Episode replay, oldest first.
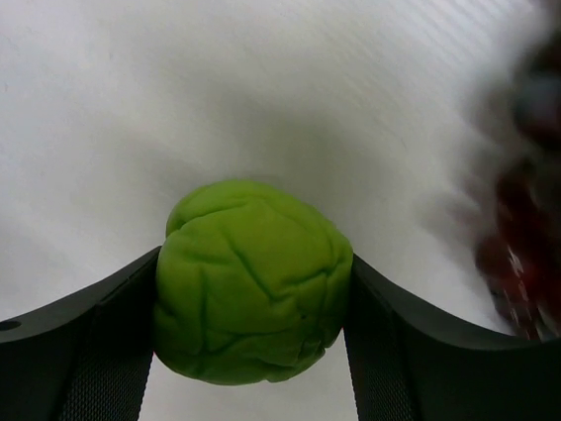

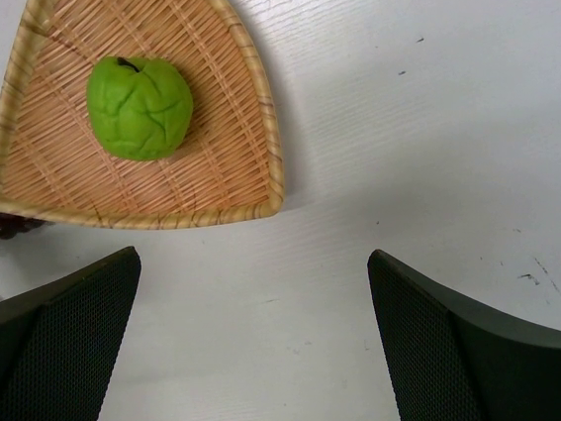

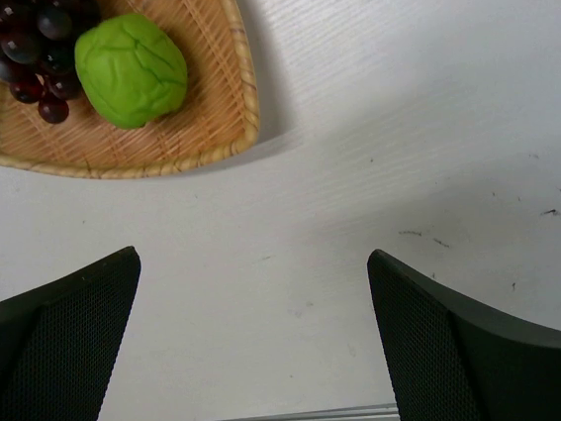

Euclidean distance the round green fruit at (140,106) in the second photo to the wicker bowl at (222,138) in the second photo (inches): 3
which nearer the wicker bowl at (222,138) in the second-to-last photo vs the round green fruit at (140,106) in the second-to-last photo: round green fruit
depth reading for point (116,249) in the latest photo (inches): 15
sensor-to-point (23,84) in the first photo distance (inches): 7
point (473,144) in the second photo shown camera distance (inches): 10
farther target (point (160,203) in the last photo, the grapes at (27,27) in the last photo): point (160,203) in the last photo
